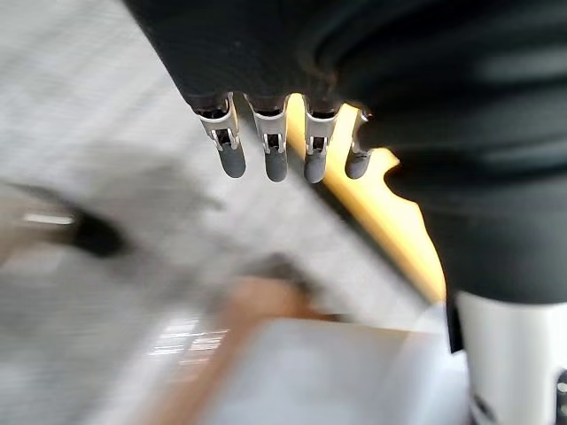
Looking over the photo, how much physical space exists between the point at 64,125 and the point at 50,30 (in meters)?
0.160

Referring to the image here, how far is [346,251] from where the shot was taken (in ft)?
2.514

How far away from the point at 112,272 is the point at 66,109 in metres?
0.282

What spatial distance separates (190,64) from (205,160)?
1.680 feet

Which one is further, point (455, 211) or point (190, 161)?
point (190, 161)

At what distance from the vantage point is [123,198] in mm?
483

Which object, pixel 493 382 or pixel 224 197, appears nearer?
pixel 493 382

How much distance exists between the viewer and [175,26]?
6.6 centimetres

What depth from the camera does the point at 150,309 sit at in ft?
1.622

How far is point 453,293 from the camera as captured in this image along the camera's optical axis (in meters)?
0.069

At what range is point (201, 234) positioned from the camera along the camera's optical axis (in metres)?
0.552

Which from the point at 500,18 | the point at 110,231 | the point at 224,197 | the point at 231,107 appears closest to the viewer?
the point at 500,18

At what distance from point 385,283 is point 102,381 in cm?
73.8

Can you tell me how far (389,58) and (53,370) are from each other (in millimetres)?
596

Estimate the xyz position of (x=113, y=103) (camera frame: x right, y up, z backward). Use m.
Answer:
(-0.318, 0.209, -0.482)

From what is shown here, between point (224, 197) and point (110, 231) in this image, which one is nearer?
point (110, 231)

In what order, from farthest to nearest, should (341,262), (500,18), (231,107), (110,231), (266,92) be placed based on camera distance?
1. (341,262)
2. (110,231)
3. (231,107)
4. (266,92)
5. (500,18)

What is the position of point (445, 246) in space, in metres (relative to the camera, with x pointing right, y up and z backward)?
(0.036, -0.006, -0.064)

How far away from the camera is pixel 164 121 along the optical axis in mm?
524

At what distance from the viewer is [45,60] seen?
17.07 inches

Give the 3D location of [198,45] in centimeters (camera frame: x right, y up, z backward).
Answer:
(-2.5, 4.6, -7.2)

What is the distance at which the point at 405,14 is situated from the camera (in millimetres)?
46

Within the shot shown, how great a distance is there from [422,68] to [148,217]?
1.767ft
